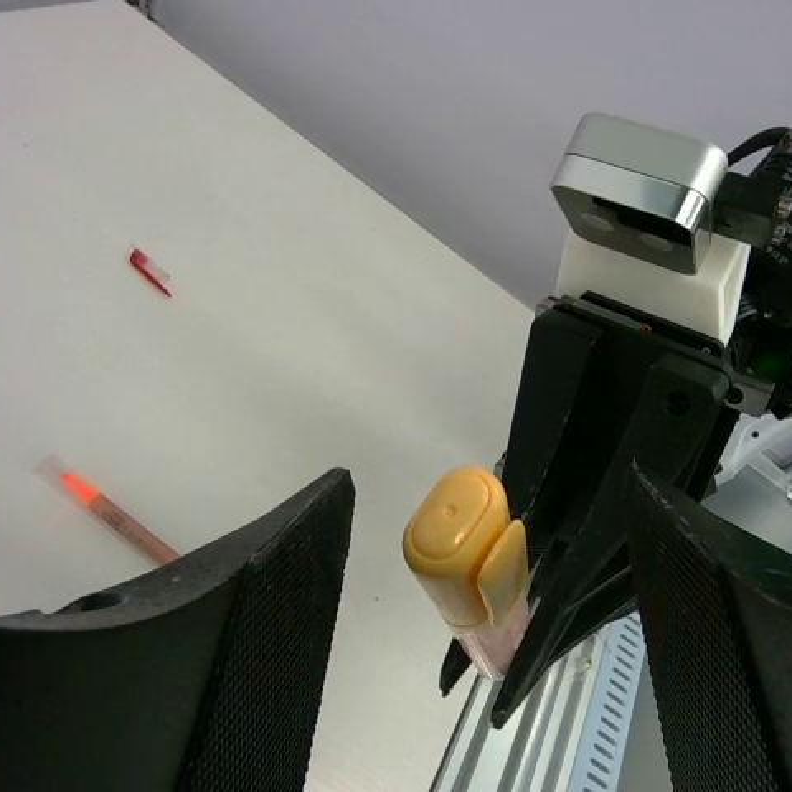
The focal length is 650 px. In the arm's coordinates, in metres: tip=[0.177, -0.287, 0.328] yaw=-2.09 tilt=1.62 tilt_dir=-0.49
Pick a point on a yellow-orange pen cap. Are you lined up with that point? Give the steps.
Yellow-orange pen cap: pixel (459, 537)
Spot straight below the gripper: (223, 779)
Error right in the image ≈ -0.012 m (as if seen from straight overhead; perspective puts the point's pixel right of the landing spot)
Error up in the image ≈ -0.026 m (as if seen from straight overhead; perspective puts the point's pixel above the landing spot)
Image right, in the arm's axes = (cos(yaw), sin(yaw)) = (cos(-2.09), sin(-2.09)) = (-0.496, -0.868)
Image up, in the arm's axes = (-sin(yaw), cos(yaw)) = (0.868, -0.496)
Move = error right * image right + error up * image up = -0.012 * (-0.496, -0.868) + (-0.026) * (0.868, -0.496) = (-0.017, 0.023) m
Goal = tip + move = (0.177, -0.287) + (-0.017, 0.023) = (0.160, -0.264) m
Distance to move = sqrt((-0.017)^2 + 0.023^2) = 0.029 m
Lined up (within 0.02 m)? 0.029 >= 0.02, so no
